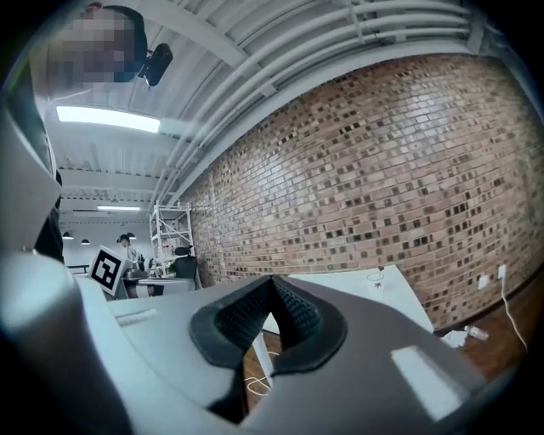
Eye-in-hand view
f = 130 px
Operator: Distance from camera to the surface at (184, 179): does it exceed 4 m?
1: No
2: Yes
Robot: 1
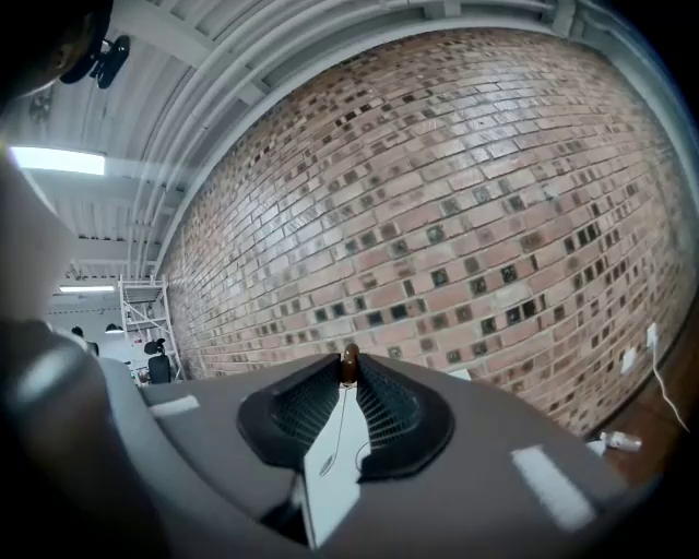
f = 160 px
Operator: Distance from camera to the surface at (303, 275): does it exceed 1 m?
1: No
2: Yes
Robot: 1
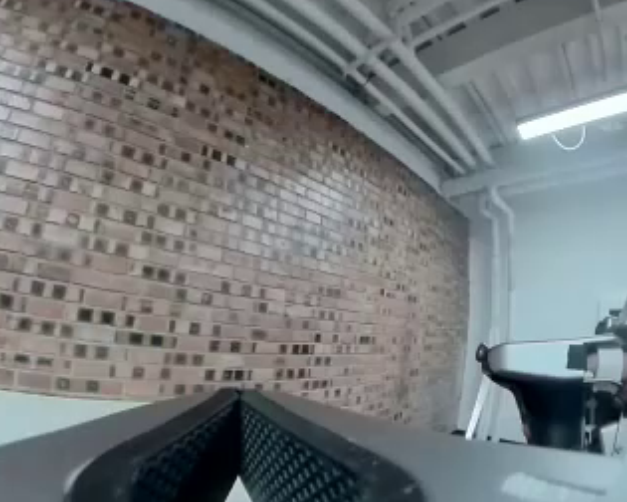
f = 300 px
Operator: Distance from camera to the surface at (496, 158): does it exceed 7 m?
1: No
2: Yes
Robot: 1
